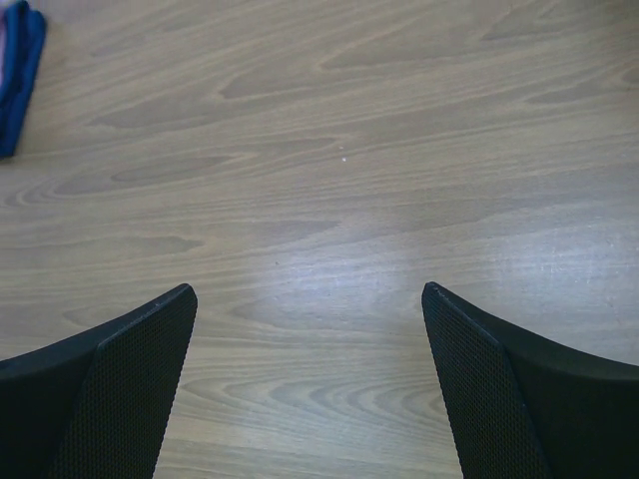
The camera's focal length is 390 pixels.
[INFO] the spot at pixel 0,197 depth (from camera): 49.8 cm
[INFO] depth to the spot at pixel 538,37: 28.2 cm
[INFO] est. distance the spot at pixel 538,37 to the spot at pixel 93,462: 34.7 cm
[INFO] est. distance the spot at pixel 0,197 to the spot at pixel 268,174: 39.4 cm
